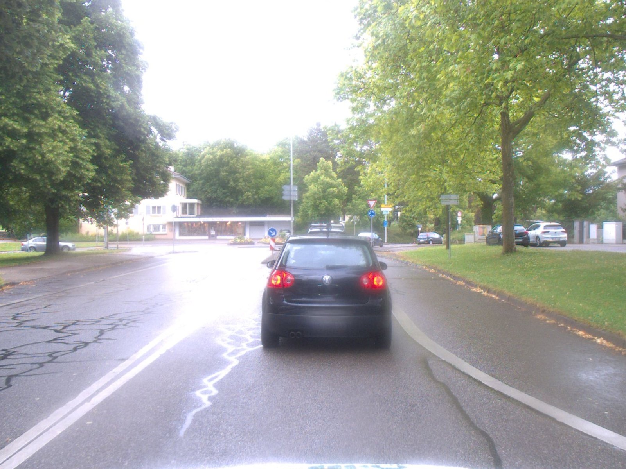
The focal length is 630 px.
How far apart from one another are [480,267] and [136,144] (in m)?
21.7

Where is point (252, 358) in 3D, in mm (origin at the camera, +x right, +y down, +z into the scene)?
(-725, 1426, 7621)

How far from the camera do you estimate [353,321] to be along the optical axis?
764cm

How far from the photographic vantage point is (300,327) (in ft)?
25.4

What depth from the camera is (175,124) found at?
37.0 metres

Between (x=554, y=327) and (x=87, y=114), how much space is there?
29.6 metres

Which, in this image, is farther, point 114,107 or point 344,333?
point 114,107

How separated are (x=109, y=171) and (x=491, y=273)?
73.2 feet

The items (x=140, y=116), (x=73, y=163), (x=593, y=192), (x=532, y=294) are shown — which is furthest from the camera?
(x=593, y=192)

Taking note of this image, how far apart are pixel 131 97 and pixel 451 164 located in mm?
18686

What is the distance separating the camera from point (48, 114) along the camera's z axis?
94.3ft

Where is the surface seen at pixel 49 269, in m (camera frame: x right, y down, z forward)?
(-11.07, 1.40, 26.80)

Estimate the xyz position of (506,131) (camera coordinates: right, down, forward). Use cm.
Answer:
(856, -435, 2770)

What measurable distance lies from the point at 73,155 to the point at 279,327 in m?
22.9

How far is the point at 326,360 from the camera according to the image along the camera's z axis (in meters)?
7.61

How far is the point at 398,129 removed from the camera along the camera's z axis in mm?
28620

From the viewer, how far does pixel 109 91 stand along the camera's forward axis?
33848 millimetres

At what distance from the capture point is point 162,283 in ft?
63.2

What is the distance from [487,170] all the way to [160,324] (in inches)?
1281

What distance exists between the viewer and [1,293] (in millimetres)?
17965

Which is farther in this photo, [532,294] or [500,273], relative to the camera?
[500,273]

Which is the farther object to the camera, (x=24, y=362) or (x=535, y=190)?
(x=535, y=190)

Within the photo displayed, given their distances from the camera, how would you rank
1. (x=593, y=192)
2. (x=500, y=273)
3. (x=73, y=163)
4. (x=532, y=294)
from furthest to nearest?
(x=593, y=192) > (x=73, y=163) > (x=500, y=273) > (x=532, y=294)
